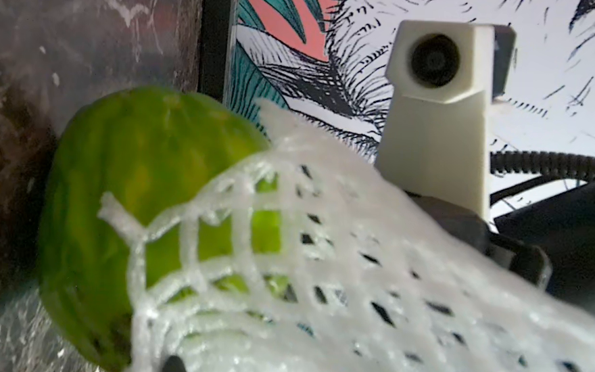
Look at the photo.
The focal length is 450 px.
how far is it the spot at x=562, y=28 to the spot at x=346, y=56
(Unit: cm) 26.4 cm
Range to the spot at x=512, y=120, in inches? 28.7 in
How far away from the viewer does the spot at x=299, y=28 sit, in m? 0.676 m
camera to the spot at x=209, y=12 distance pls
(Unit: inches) 17.1 in
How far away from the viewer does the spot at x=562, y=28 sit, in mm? 707 mm
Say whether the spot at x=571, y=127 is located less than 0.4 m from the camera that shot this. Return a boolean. False
